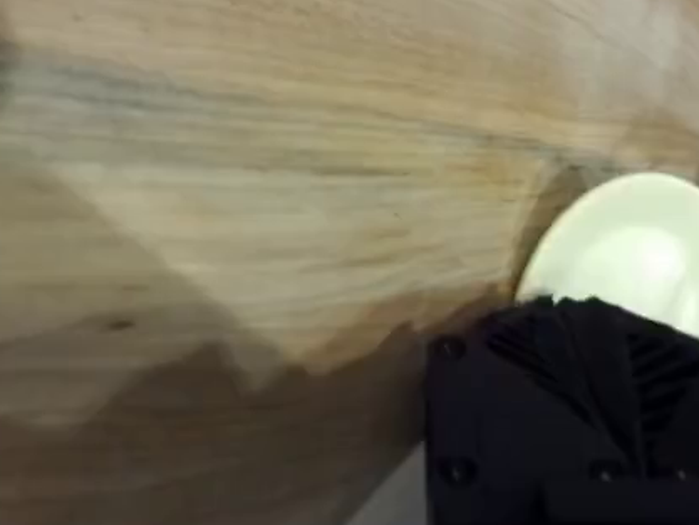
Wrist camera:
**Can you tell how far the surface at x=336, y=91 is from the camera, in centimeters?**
roughly 13.7cm

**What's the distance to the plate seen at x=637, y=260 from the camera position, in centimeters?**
roughly 20.5cm

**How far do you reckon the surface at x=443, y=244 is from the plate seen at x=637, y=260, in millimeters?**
roughly 82mm

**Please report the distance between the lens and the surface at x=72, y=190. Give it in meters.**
roughly 0.100m

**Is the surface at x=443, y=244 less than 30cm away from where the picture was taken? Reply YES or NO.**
YES

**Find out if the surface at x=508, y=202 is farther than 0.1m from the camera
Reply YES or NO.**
YES

